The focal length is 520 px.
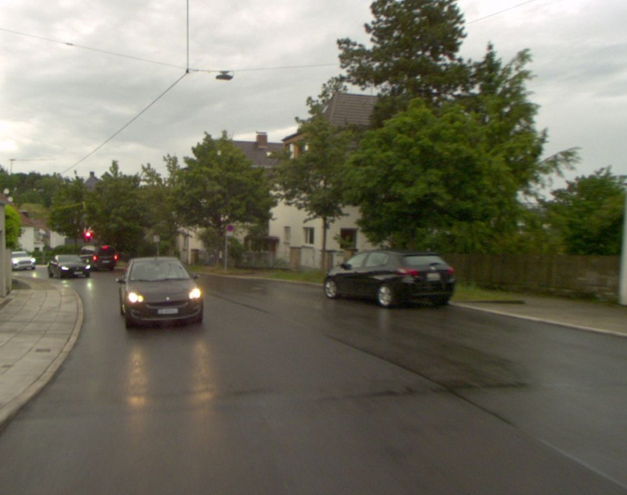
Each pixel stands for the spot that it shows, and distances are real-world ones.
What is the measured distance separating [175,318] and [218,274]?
20955 mm

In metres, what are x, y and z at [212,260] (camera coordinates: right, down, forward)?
(-8.35, 0.99, 40.42)

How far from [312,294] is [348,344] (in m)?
9.89

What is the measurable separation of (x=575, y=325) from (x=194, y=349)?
28.4ft

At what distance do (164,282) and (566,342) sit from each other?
801cm

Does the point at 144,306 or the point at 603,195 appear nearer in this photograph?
the point at 144,306

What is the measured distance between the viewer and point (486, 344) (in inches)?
378

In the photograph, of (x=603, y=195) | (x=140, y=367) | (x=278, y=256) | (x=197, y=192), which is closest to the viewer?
(x=140, y=367)

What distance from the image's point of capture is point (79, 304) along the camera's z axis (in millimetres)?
15579

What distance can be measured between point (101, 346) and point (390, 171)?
10.7 metres

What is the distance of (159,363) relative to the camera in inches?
300

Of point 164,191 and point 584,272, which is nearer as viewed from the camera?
point 584,272

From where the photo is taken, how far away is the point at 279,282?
24121mm

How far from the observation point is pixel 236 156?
3149cm

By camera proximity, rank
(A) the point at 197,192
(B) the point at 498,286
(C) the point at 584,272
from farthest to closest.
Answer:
(A) the point at 197,192
(B) the point at 498,286
(C) the point at 584,272

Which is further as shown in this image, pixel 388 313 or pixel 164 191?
pixel 164 191

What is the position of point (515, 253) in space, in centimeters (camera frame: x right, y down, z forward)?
(624, 23, 1873)

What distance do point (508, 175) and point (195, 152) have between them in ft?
60.8

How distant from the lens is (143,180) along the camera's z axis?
122 feet

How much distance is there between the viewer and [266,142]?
171 feet

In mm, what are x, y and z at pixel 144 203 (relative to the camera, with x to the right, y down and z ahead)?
(-12996, -3351, 37592)

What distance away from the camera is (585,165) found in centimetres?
2099

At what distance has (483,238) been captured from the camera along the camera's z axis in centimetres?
2192
